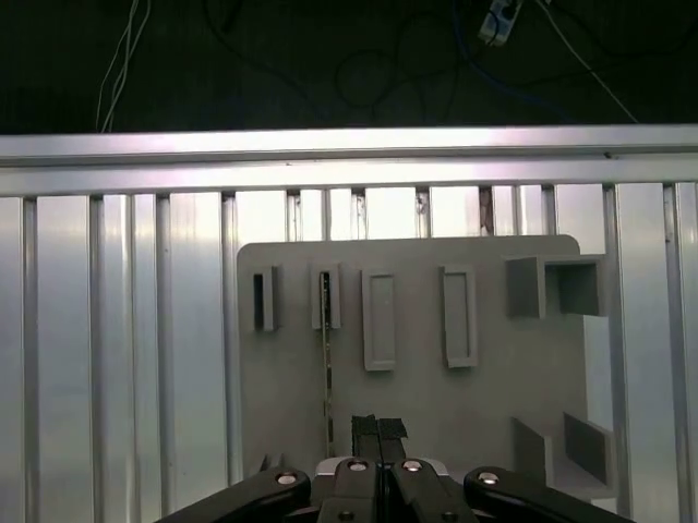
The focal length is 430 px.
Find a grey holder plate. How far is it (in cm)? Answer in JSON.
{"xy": [432, 351], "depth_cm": 25.6}
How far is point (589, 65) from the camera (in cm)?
113.3
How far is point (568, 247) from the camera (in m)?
0.262
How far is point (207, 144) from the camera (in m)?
0.263
